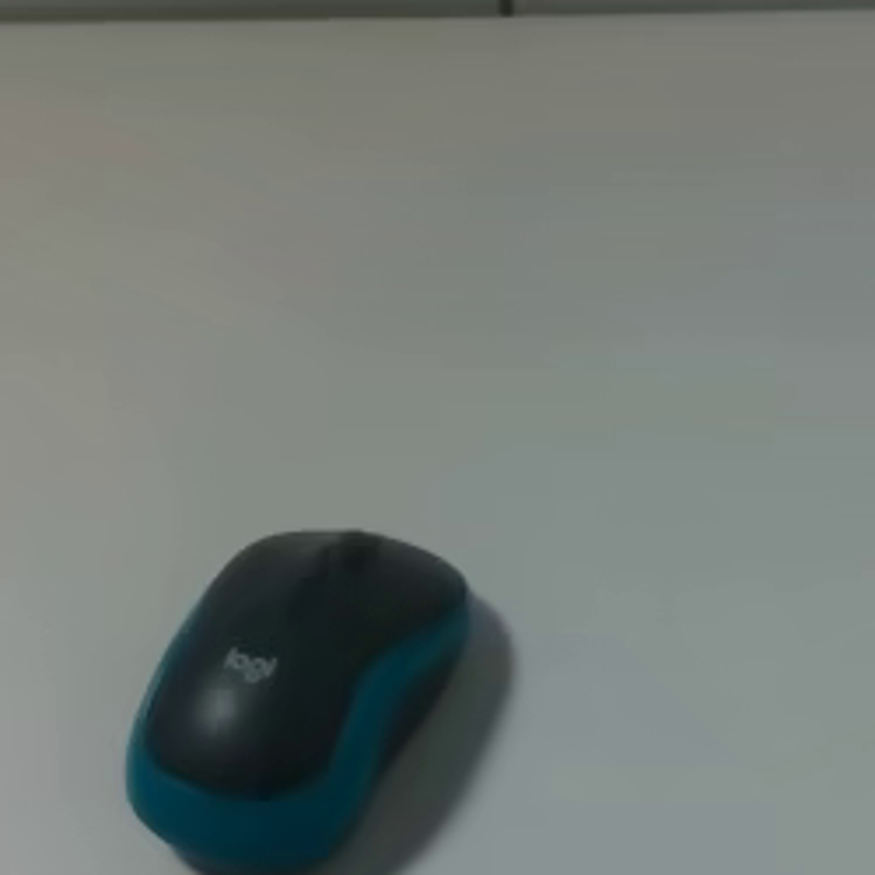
Q1. To pick up the mouse, how wide is it across, in centimetres? Tell me briefly.
A1. The true width of the mouse is 5.5 cm.

Q2. What's the distance from my viewpoint to the mouse, in centimetres? Tell me briefly.
A2. The mouse appears at a camera distance of 46.0 cm.

